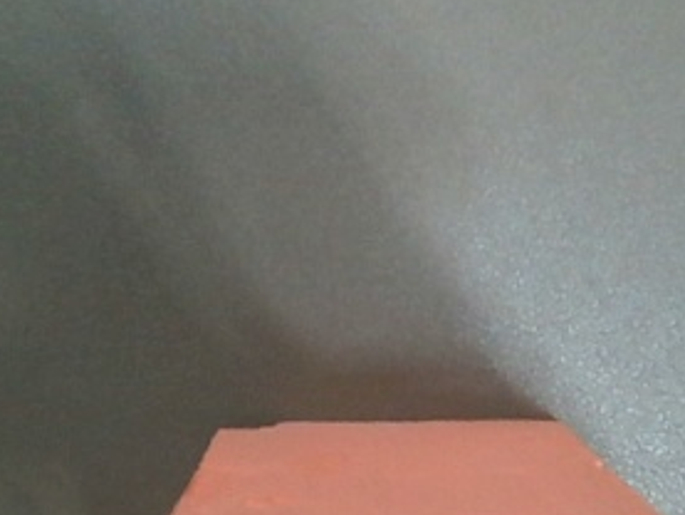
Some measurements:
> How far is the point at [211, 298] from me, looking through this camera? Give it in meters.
~0.170 metres
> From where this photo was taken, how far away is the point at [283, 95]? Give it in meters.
~0.168 metres
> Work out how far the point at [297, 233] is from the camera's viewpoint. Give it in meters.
~0.169 metres
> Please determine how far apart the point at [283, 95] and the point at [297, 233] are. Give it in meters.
~0.024 metres
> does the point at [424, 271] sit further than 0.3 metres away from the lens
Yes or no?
no
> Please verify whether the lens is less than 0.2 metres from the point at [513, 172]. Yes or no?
yes
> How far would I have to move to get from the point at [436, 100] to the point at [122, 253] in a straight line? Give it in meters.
~0.061 metres
